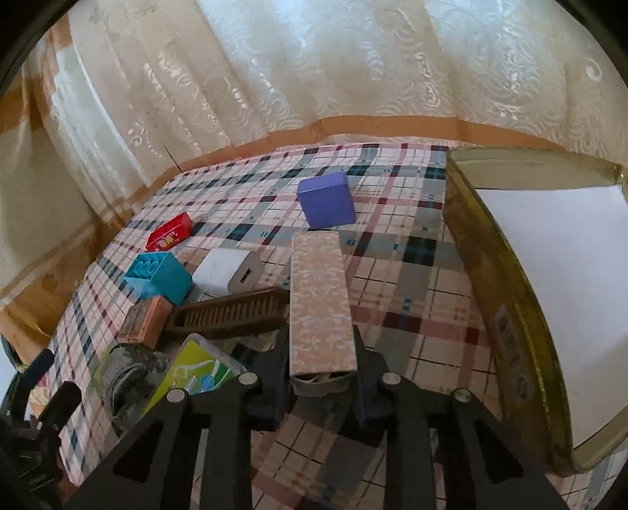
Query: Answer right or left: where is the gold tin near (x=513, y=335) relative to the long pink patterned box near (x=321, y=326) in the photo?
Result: right
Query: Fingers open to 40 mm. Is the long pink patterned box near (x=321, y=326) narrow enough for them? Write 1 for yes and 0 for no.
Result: 1
